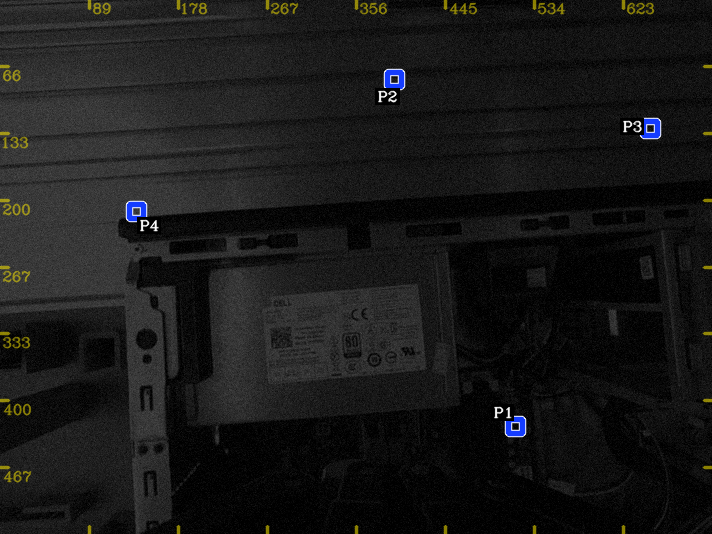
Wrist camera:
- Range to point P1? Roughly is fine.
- 35 centimetres, roughly.
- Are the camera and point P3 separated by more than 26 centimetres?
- Yes.
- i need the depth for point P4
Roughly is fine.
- I'd estimate 37 centimetres.
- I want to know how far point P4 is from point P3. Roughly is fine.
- They're about 46 centimetres apart.
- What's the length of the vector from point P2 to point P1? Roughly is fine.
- Close to 31 centimetres.
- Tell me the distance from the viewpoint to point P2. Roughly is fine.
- Somewhere near 39 centimetres.
